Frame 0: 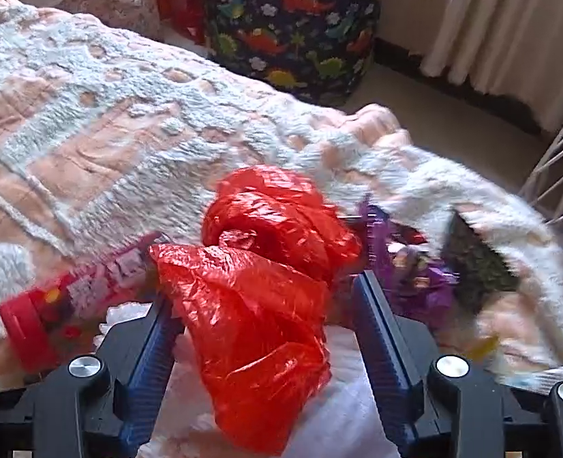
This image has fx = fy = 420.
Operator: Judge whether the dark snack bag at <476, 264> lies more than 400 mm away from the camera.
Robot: No.
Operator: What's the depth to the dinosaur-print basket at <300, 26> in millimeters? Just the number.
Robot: 981
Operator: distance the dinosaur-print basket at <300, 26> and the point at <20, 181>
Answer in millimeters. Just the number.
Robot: 925
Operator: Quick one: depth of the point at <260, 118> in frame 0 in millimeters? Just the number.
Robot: 301
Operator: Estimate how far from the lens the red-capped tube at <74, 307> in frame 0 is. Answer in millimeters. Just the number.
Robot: 164
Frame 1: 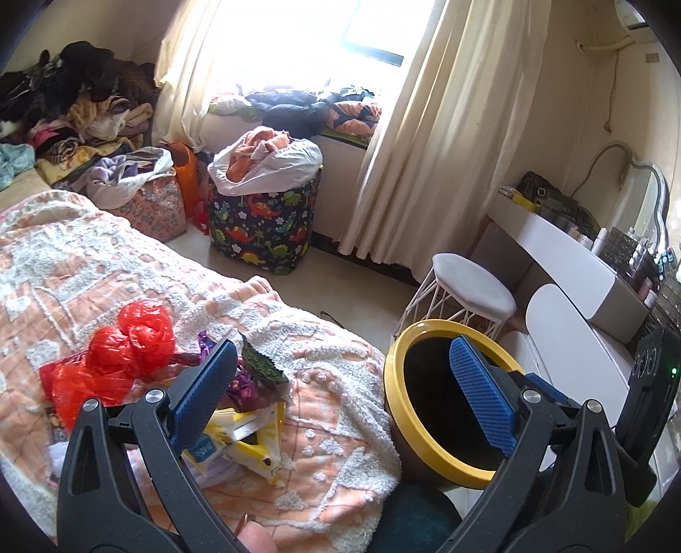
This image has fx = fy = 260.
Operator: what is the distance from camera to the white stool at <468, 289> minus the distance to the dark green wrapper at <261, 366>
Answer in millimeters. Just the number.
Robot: 555
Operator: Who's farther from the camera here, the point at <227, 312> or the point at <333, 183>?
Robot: point at <333, 183>
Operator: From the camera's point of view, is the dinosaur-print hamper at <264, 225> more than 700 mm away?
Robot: Yes.
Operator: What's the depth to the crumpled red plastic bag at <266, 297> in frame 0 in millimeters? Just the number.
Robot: 125
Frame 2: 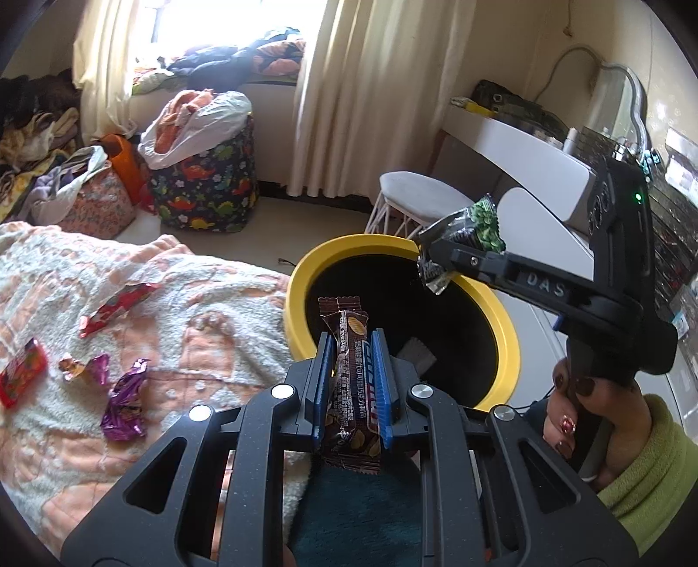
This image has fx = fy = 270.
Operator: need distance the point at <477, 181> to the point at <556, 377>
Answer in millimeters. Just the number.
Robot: 1416
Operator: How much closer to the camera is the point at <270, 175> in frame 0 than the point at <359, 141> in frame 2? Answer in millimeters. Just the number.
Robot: 951
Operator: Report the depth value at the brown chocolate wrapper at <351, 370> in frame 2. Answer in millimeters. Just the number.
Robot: 102
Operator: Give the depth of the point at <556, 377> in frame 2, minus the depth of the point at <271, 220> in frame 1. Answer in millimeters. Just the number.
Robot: -926
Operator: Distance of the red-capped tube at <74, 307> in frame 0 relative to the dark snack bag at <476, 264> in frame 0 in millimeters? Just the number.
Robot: 183
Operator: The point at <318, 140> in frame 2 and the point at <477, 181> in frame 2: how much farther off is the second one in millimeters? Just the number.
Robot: 194
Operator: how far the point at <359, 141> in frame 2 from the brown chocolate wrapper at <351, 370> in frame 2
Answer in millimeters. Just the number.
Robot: 1245
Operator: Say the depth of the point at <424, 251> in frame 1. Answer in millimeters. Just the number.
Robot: 1350
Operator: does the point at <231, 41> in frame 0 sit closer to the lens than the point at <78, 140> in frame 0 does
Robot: No.
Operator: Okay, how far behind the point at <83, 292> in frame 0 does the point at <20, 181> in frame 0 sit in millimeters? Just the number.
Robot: 54
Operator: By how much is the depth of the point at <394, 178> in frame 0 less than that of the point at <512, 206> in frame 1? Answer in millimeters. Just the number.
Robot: 699
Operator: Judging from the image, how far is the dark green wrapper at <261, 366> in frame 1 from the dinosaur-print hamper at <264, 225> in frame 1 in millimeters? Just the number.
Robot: 948
